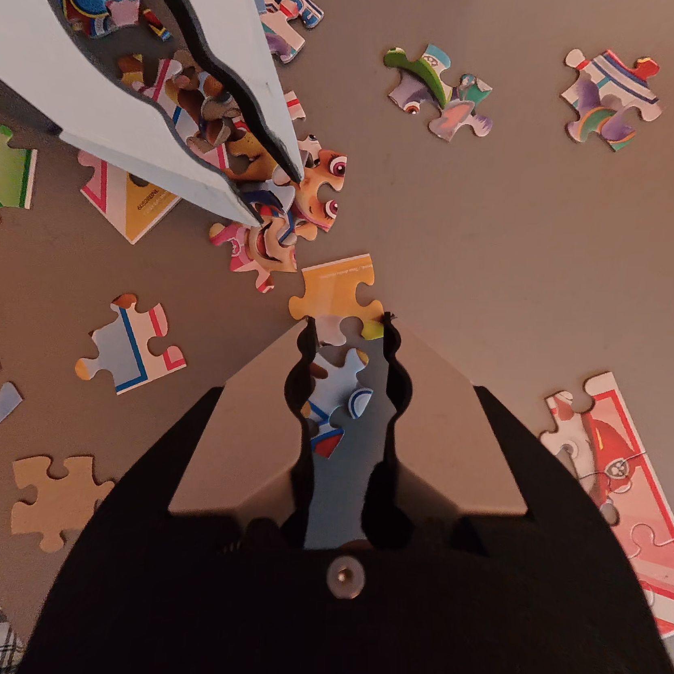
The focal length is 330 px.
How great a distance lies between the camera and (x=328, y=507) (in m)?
0.149

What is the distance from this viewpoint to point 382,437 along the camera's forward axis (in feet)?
0.493

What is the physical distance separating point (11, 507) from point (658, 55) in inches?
14.89

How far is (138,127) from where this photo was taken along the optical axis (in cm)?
10.1

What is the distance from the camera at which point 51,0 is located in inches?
3.30

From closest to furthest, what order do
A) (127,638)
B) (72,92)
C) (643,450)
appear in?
(127,638)
(72,92)
(643,450)

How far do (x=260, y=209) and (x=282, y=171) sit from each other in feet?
0.069

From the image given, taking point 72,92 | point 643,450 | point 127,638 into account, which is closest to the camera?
point 127,638

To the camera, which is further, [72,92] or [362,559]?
[72,92]

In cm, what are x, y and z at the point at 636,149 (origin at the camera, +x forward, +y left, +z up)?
(15.5, -14.4, 9.0)

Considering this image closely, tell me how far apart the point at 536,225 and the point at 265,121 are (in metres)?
0.128

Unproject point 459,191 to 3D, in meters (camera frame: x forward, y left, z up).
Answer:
(0.159, -0.060, 0.070)

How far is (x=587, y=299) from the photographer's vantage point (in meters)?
0.150

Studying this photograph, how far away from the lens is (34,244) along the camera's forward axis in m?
0.168

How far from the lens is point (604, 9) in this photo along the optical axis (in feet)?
0.531

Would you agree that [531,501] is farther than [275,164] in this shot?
No

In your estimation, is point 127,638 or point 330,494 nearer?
point 127,638

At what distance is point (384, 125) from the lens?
0.537ft

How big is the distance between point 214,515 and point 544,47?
0.237 metres

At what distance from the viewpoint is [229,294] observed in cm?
16.0

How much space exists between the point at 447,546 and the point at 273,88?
14.3 cm

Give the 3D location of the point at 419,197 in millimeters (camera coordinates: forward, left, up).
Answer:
(159, -41, 67)
